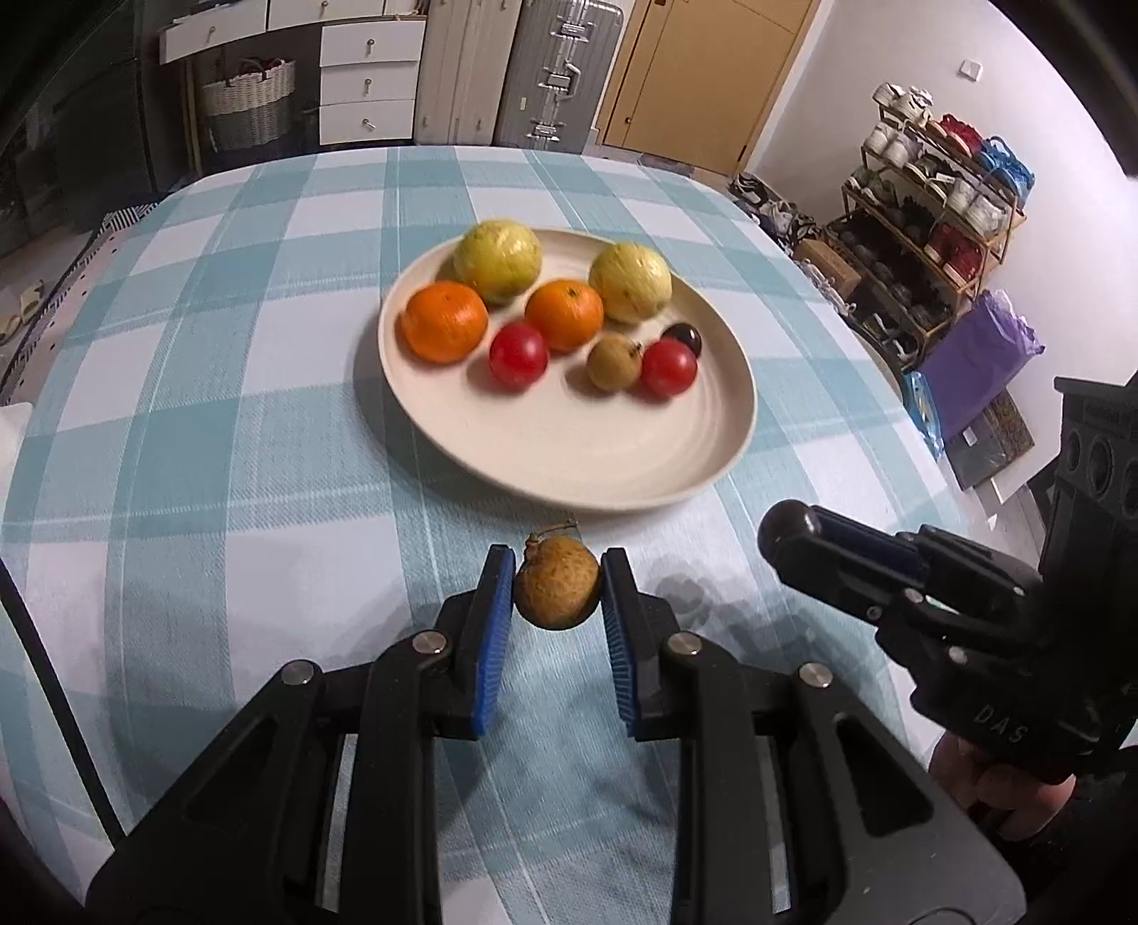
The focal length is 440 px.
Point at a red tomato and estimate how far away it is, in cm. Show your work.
Pixel: (519, 354)
Edge pixels: (495, 378), (540, 333)
Apparent size = sqrt((540 - 495)^2 + (378 - 333)^2) = 64 px
True size ≈ 3.2 cm
Distance = focal length * true size / apparent size = 440 * 3.2 / 64 = 22.0 cm
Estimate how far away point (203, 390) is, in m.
0.192
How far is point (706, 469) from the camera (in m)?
0.219
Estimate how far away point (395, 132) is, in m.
1.313
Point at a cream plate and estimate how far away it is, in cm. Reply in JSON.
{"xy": [567, 445], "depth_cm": 22.6}
